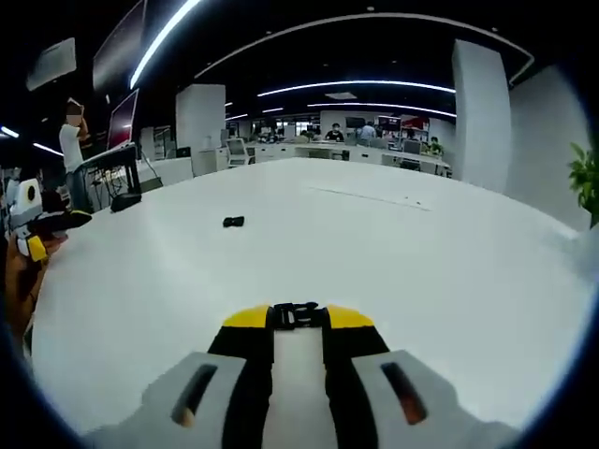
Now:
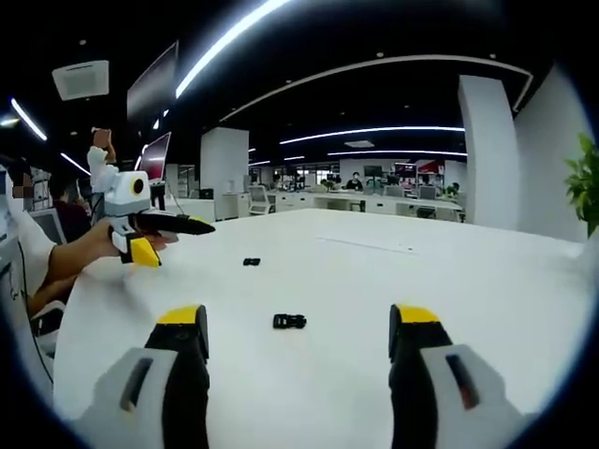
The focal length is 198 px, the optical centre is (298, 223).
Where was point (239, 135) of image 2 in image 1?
[215, 90]
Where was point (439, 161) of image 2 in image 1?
[424, 117]
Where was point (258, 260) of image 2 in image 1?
[242, 219]
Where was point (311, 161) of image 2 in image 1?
[290, 112]
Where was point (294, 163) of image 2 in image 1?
[273, 115]
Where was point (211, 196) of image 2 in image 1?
[189, 154]
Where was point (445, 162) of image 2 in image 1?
[430, 119]
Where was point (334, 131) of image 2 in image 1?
[315, 82]
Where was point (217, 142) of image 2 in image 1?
[193, 100]
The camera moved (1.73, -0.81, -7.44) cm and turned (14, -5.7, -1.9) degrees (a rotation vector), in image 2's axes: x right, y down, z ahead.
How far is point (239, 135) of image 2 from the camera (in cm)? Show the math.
Same point in image 1: (215, 90)
Lens distortion: too large to triangulate
Depth ≈ 479.3 cm
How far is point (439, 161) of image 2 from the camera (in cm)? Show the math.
Same point in image 1: (424, 117)
Lens distortion: too large to triangulate
Depth ≈ 413.2 cm
